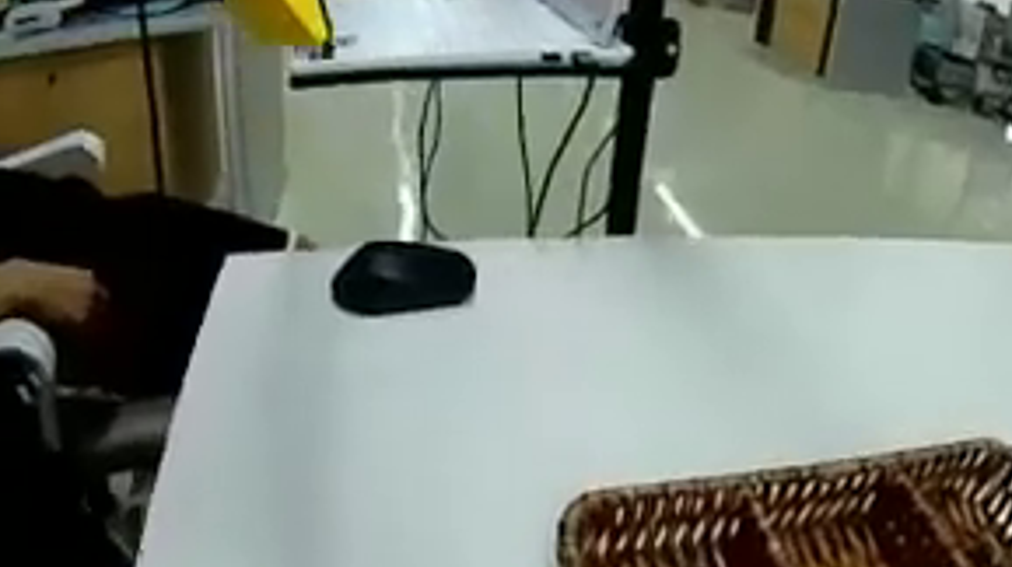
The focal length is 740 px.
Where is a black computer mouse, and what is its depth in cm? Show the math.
Pixel: (386, 278)
Edges: (334, 278), (474, 278)
Apparent size = 474 − 334 = 140 px
Physical size ≈ 9.7 cm
Depth = focal length × physical size ÷ apparent size = 740 × 9.7 ÷ 140 = 51.3 cm
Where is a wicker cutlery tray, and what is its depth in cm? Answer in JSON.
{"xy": [940, 558], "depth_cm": 30.0}
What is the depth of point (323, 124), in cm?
330.5
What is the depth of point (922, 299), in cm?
59.1
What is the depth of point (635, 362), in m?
0.47
